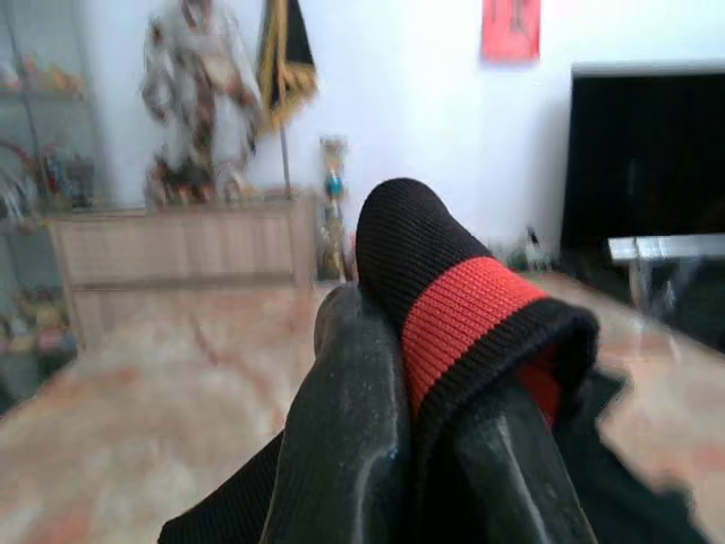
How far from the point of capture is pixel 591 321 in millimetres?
66

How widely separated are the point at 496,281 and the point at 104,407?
518mm

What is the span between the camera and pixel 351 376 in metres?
0.061

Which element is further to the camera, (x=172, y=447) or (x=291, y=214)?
(x=291, y=214)

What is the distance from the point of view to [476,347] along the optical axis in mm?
60

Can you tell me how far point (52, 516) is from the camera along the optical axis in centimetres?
32.7

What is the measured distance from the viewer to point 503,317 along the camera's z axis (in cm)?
6.2

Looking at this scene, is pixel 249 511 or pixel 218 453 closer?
pixel 249 511

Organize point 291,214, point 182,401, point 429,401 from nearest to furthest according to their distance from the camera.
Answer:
point 429,401, point 182,401, point 291,214

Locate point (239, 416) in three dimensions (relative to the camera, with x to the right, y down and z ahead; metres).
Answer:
(-0.124, 0.139, 0.451)

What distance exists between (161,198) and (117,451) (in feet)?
2.626

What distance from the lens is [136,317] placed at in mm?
768

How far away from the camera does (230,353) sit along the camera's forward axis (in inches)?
23.77

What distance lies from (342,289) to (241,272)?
3.457 ft

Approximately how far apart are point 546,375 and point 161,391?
513 mm

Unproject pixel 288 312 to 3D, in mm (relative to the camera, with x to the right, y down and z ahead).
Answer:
(-131, 65, 776)

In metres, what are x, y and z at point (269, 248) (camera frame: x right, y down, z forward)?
(-0.228, -0.058, 1.087)

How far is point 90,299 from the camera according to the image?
110.8 cm

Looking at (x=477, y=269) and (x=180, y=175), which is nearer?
(x=477, y=269)

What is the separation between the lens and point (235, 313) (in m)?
0.776

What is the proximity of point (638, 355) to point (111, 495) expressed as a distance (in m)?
0.579

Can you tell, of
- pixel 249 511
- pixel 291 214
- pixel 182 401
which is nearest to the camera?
pixel 249 511
